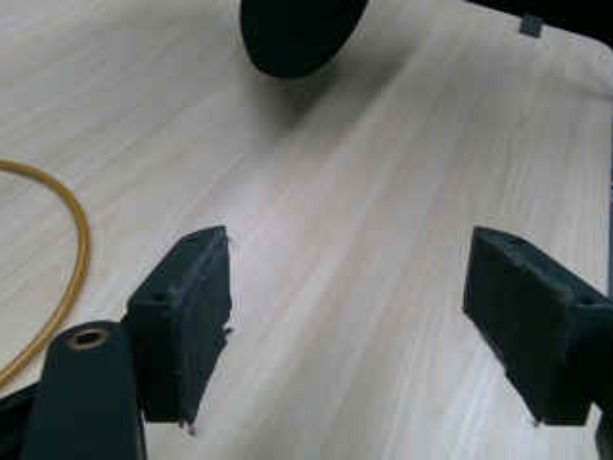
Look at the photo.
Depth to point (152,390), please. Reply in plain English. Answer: The camera is 7.3 centimeters from point (152,390).
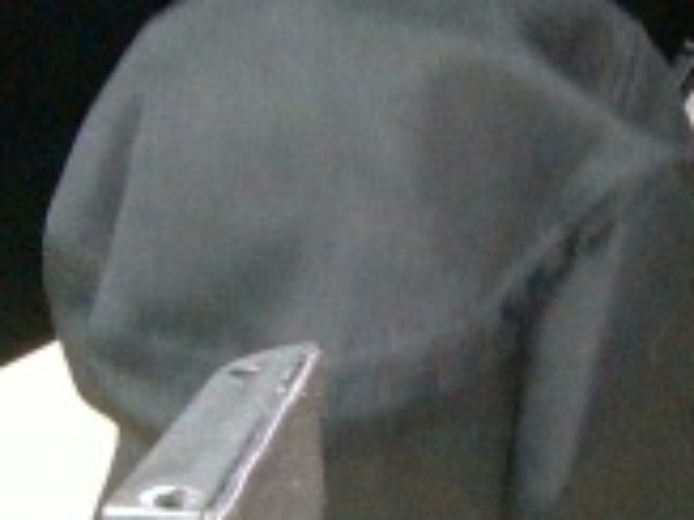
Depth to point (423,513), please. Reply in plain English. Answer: The camera is 19.3 centimeters from point (423,513).
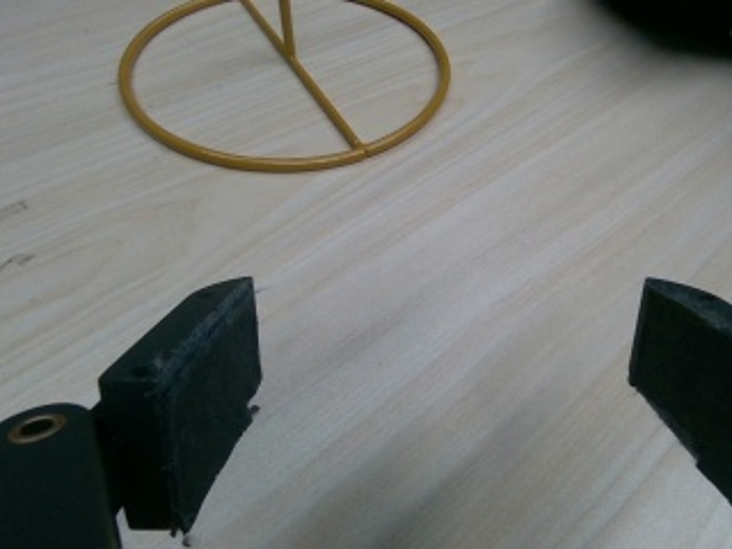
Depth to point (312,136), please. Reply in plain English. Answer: The camera is 22.3 centimeters from point (312,136).
